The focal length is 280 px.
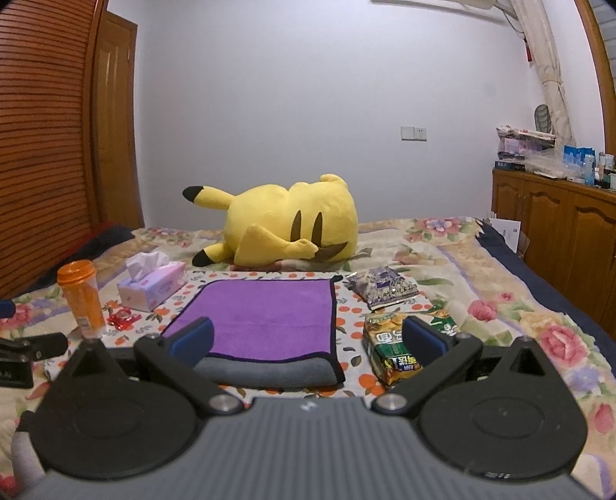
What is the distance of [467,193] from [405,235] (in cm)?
108.9

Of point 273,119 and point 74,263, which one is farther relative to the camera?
point 273,119

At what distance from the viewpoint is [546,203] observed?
3.540 ft

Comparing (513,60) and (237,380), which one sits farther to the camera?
(513,60)

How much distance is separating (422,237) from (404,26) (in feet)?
5.16

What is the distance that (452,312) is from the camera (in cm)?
49.9

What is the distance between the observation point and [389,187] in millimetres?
1782

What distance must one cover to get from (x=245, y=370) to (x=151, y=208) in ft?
6.74

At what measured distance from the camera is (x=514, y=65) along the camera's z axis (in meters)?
1.35

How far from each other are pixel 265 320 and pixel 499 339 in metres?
0.43

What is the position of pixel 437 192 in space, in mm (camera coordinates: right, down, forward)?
(864, -401, 1755)

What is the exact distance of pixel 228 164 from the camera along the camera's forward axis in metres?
1.82

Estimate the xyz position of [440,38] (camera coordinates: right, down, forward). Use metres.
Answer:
(0.910, -1.481, 1.402)

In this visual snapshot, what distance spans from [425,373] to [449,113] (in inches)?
78.82

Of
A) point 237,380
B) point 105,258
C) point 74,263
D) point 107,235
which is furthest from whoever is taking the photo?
point 107,235

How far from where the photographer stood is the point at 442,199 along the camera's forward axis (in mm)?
1768

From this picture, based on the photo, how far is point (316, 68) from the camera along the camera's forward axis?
5.180 ft

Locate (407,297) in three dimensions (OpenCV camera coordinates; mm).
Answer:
(200, 93, 550)

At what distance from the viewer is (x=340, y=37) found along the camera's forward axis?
1490 millimetres

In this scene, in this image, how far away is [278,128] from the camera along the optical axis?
172.5cm

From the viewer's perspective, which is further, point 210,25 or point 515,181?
point 210,25

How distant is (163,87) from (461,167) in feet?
7.26

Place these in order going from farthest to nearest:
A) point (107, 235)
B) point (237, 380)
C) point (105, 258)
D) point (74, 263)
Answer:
point (107, 235) → point (105, 258) → point (74, 263) → point (237, 380)
